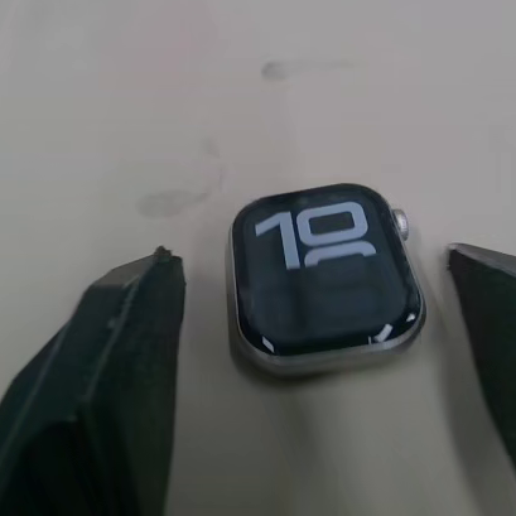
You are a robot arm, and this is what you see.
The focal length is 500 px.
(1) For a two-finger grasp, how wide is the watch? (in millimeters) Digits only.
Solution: 34
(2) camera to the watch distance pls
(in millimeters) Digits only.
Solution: 87
